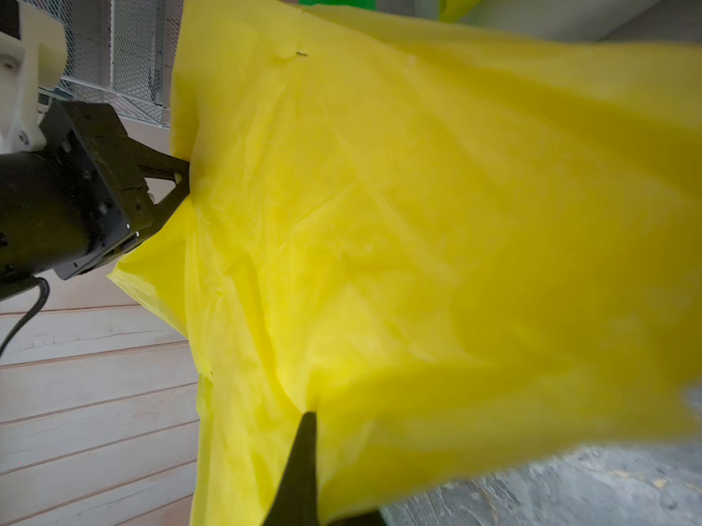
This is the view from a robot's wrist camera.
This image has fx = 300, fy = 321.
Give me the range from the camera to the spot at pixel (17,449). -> 37.0 cm
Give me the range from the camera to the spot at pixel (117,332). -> 43.2 cm
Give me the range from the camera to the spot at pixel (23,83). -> 11.9 cm
